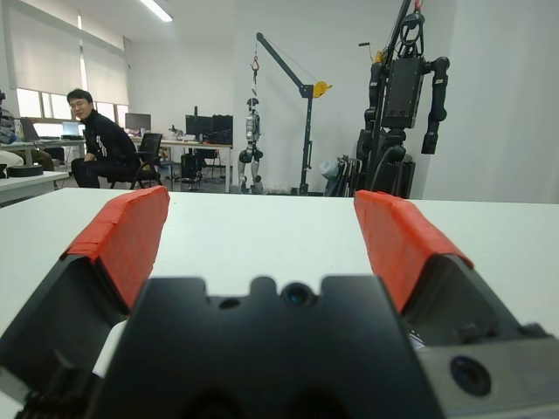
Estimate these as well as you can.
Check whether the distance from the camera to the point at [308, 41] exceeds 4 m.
no
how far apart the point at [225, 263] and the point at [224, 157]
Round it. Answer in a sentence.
The distance is about 3.5 m.
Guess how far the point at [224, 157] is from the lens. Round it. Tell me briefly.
Depth: 3.6 m.
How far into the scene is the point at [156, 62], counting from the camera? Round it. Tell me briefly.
Close to 3.9 m.
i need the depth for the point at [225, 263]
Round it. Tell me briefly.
Around 0.3 m.
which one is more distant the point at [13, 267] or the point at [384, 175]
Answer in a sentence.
My answer is the point at [384, 175].
